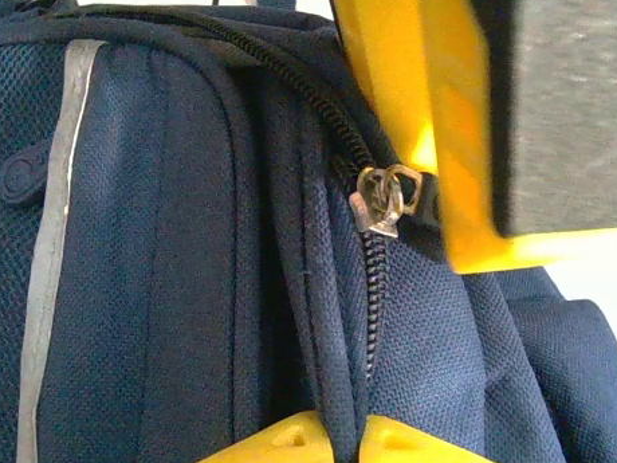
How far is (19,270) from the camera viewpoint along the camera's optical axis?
0.417 ft

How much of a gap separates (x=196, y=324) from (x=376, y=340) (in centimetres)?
3.7

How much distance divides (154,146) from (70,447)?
2.73 inches

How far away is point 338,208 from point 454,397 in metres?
0.041

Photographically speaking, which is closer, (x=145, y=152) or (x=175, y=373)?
(x=175, y=373)

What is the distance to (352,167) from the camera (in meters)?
0.101

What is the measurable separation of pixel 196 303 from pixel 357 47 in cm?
6.0

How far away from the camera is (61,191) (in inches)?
4.95

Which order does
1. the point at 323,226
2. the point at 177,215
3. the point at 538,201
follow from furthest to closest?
1. the point at 177,215
2. the point at 323,226
3. the point at 538,201

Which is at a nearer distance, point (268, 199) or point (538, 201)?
point (538, 201)

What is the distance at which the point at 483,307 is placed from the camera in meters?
0.111

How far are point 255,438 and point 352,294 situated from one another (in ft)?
0.092

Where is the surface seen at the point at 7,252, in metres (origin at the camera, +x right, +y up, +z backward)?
(-0.072, -0.005, -0.129)

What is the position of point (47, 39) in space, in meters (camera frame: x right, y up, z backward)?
(-0.066, 0.049, -0.138)

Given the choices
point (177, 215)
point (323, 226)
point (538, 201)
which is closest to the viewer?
point (538, 201)

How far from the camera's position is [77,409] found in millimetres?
114

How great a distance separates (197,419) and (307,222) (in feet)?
0.139

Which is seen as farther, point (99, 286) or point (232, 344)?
point (99, 286)

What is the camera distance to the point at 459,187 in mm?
67

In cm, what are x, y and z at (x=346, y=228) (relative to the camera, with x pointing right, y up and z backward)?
(0.7, 0.0, -9.7)

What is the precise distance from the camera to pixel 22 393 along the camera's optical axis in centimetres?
11.9

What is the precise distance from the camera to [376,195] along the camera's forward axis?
0.307 feet

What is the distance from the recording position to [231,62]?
0.125 m
